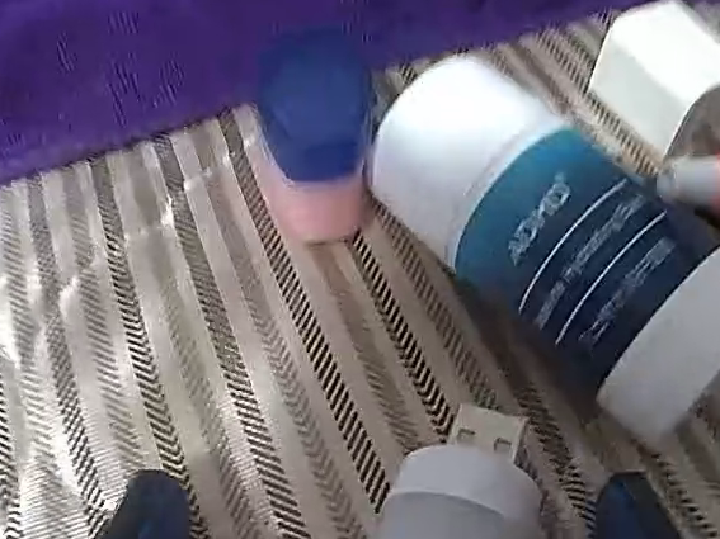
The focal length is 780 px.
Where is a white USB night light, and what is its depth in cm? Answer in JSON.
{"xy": [452, 534], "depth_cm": 10.6}
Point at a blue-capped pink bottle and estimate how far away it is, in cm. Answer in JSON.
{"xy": [315, 138], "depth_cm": 13.3}
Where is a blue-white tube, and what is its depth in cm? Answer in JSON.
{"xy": [566, 242], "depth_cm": 12.2}
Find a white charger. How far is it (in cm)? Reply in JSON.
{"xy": [671, 69], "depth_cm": 16.2}
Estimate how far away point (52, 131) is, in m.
0.161
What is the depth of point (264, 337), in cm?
14.5
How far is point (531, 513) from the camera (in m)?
0.111
